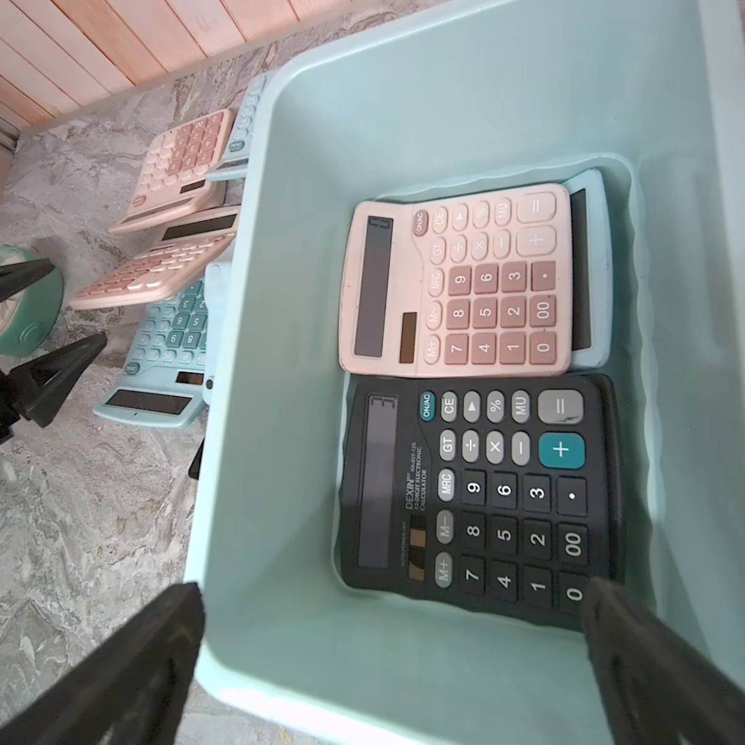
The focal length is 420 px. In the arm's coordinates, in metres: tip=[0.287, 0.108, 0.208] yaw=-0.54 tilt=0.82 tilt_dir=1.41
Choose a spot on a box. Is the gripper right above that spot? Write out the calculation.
Box: pixel (727, 323)
Going straight down, the gripper lands at: (499, 542)
Gap right in the image ≈ 0.093 m
Gap up in the image ≈ 0.074 m
Image right, in the arm's axes = (cos(yaw), sin(yaw)) = (cos(-0.54), sin(-0.54)) = (0.858, -0.514)
Image up, in the arm's axes = (-sin(yaw), cos(yaw)) = (0.514, 0.858)
Move = gap right × image right + gap up × image up = 0.093 × (0.858, -0.514) + 0.074 × (0.514, 0.858) = (0.118, 0.016) m
New position = tip + move = (0.287, 0.108) + (0.118, 0.016) = (0.405, 0.124) m
Distance to move = √(0.118² + 0.016²) = 0.119 m
Lined up (within 0.02 m)? 0.119 ≥ 0.02, so no
